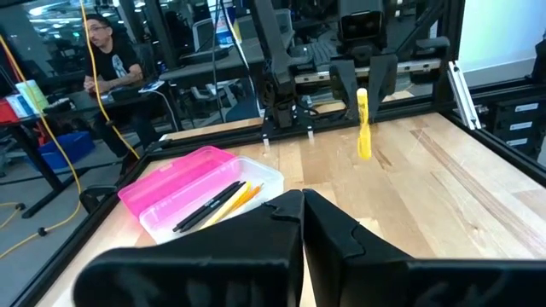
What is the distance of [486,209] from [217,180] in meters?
0.42

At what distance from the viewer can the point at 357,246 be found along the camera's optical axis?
63mm

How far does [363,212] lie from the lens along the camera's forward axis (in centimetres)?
40.4

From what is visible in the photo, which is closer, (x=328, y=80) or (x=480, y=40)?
(x=328, y=80)

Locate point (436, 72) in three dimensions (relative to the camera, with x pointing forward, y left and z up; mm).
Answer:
(331, -194, 100)

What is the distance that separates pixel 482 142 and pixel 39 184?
134.05 inches

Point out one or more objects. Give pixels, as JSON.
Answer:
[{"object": "person", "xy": [109, 53]}]

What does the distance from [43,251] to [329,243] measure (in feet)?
7.54

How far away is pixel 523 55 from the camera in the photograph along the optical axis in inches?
109.20

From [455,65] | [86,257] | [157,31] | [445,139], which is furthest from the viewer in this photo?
[157,31]

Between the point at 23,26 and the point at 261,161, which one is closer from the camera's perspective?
the point at 261,161

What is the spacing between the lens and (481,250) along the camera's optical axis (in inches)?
12.43

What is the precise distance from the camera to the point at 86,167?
2698 mm

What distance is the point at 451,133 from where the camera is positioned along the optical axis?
0.55 meters

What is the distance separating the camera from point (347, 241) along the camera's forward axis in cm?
6.5

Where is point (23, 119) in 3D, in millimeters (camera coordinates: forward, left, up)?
(1791, 1651, 239)

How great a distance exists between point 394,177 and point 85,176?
2878 mm

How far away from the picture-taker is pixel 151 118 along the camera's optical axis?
186.9 centimetres
